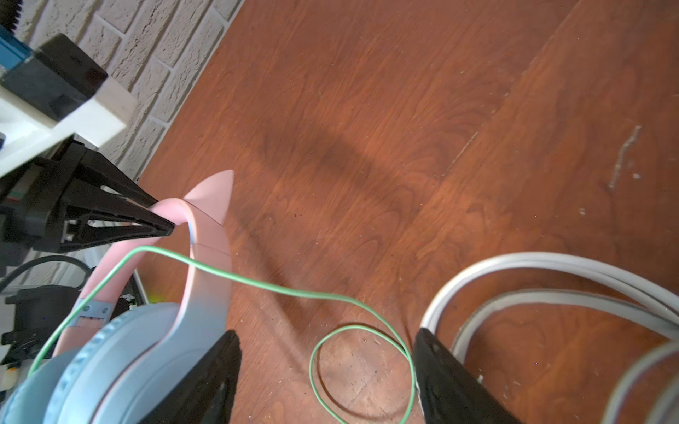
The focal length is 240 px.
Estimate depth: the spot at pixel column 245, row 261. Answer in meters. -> 0.346
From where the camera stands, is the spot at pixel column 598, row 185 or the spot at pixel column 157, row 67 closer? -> spot at pixel column 598, row 185
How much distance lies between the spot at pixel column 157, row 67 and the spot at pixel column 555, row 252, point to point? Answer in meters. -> 0.719
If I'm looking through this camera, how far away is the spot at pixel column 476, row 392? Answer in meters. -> 0.064
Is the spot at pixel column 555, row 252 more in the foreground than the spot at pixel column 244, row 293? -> yes
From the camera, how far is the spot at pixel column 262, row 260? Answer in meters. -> 0.332
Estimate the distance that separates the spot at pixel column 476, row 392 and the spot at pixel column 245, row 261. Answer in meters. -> 0.324
